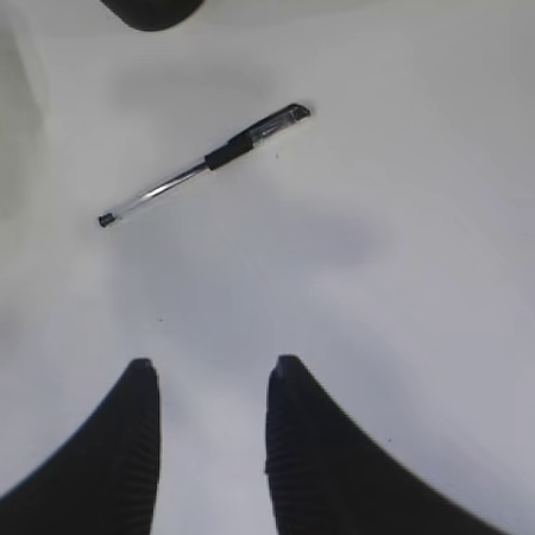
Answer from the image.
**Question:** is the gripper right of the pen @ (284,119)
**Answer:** nope

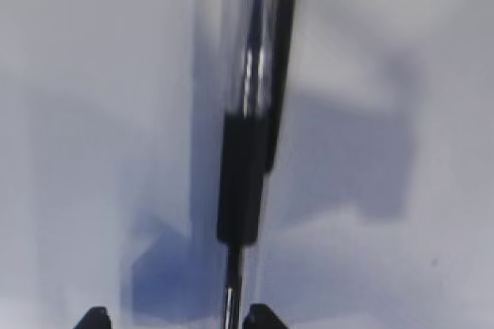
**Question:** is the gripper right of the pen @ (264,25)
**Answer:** nope

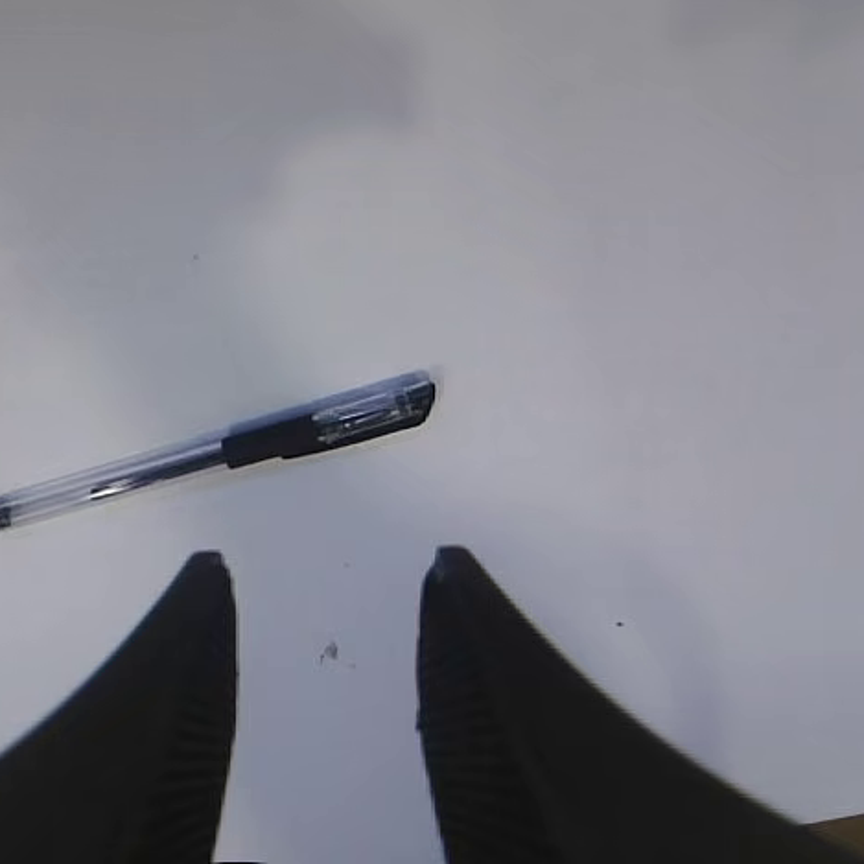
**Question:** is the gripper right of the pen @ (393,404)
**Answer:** nope

